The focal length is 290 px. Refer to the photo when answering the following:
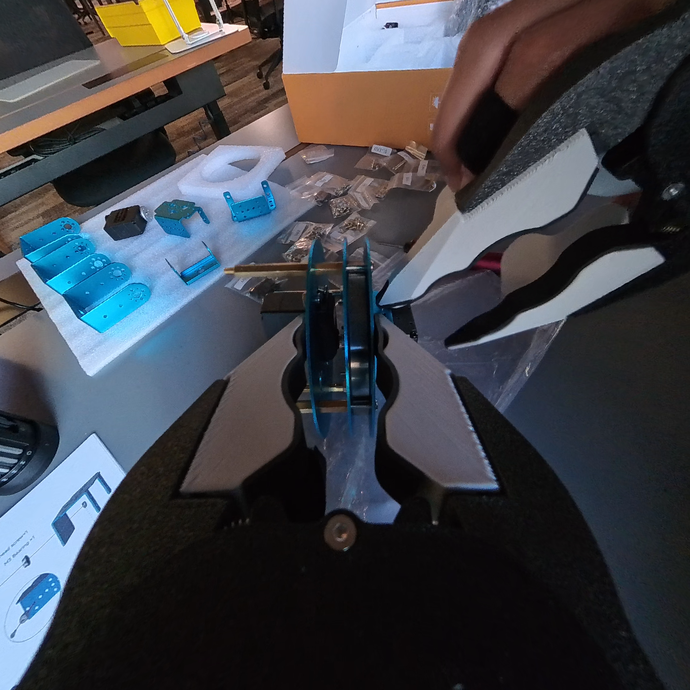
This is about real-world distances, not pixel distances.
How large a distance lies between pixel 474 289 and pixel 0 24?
205.7 centimetres

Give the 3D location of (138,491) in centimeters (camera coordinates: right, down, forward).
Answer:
(-4.4, 3.1, 6.2)

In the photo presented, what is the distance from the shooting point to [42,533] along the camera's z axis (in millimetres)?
206

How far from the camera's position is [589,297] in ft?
0.453

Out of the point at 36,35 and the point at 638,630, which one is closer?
the point at 638,630

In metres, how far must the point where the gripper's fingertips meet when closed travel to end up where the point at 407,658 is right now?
0.127

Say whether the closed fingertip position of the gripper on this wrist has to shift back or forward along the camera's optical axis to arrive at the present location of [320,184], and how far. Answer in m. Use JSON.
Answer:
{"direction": "forward", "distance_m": 0.232}

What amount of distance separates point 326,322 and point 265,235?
0.841 ft

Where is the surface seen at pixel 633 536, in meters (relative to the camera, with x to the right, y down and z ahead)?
(0.159, 0.106, 0.160)

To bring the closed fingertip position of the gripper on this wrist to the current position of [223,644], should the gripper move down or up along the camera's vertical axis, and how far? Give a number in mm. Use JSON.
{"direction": "down", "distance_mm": 55}

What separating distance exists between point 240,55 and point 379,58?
465.2 cm

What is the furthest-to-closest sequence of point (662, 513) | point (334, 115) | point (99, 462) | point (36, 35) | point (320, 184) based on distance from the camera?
1. point (36, 35)
2. point (334, 115)
3. point (320, 184)
4. point (99, 462)
5. point (662, 513)

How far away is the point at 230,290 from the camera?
1.018 ft

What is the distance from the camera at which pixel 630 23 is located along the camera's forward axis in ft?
0.282

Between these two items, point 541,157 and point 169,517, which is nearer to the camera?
point 169,517

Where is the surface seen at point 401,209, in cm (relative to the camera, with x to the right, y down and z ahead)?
(6.6, -15.8, 33.9)

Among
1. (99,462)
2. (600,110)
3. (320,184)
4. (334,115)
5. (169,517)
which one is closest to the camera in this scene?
(169,517)

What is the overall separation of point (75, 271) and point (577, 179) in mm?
452

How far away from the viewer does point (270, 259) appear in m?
0.327

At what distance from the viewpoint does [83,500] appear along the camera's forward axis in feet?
0.701

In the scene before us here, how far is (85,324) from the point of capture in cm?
30.9

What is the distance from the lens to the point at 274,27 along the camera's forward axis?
254.9 cm

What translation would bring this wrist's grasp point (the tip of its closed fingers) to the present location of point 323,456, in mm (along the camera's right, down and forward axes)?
(-15, 94, 53)

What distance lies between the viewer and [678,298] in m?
0.230

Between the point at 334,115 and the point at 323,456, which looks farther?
the point at 334,115

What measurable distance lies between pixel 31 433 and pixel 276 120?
0.587 m

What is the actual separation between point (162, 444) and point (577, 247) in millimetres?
178
